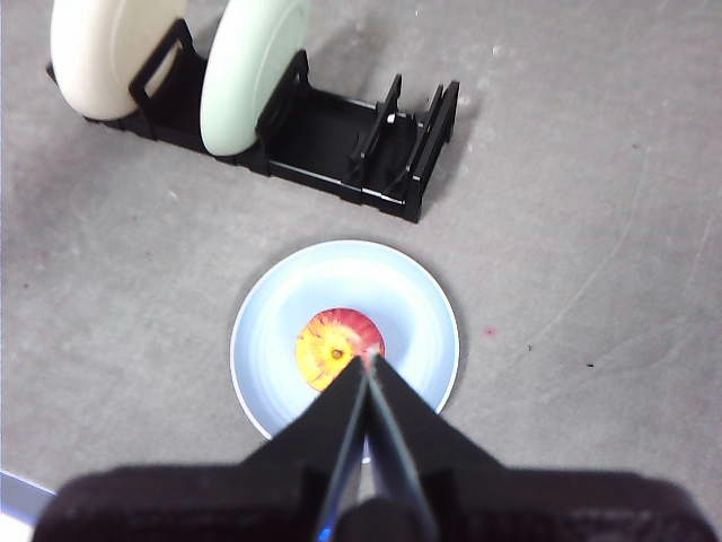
[request] Taking depth into account, what's the distance between the plate at pixel (417, 328) and the apple at pixel (340, 344)? Report lengths in inches.
[reply] 3.7
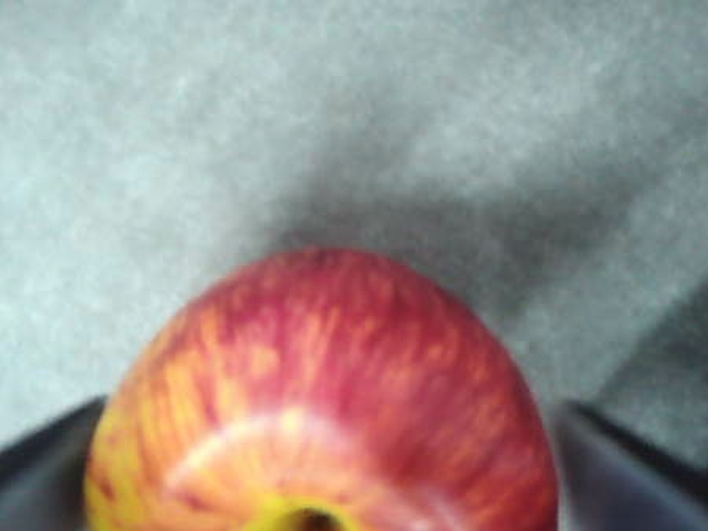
[request] Taking depth into account, what's the distance between the spot at (76, 40) and the apple at pixel (320, 452)? Report lengths in inches.
[reply] 4.1
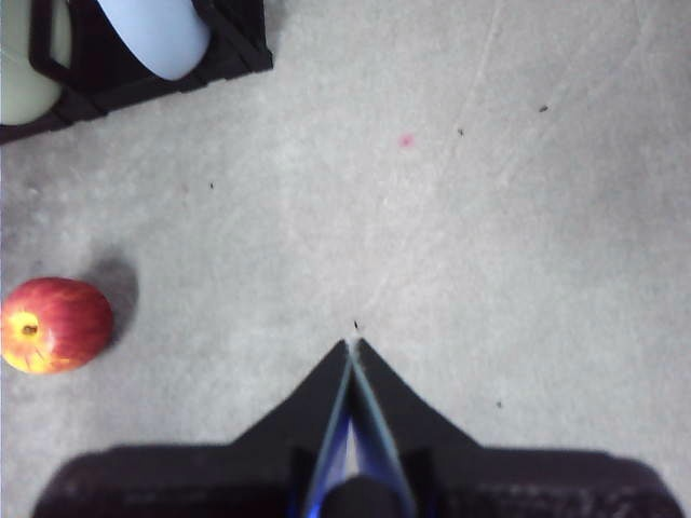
[request] Taking depth into account, what's the distance between the rack at pixel (228, 55) and the spot at (224, 117)? Report lengths in inches.
[reply] 1.9
